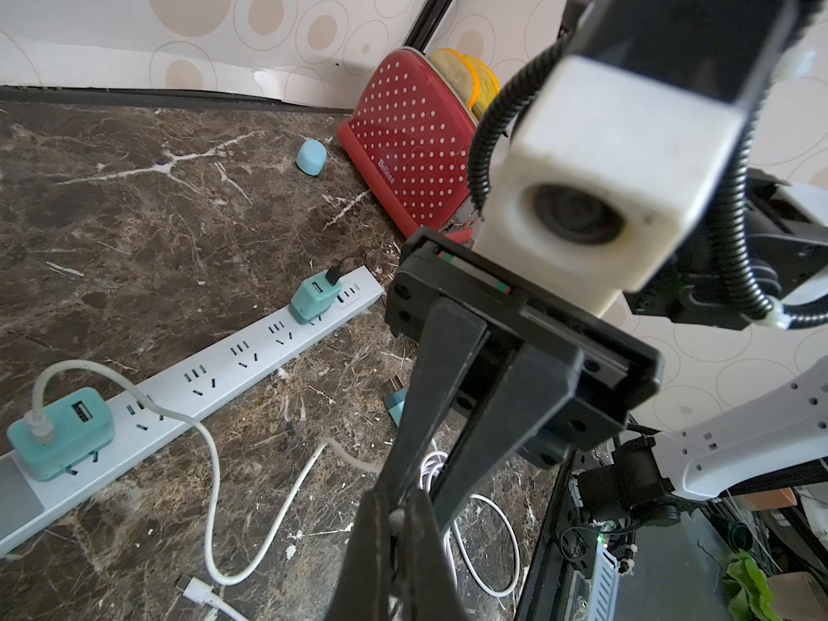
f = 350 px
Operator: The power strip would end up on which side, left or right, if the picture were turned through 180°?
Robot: right
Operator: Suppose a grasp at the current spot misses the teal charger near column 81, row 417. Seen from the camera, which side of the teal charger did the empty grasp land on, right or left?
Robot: right
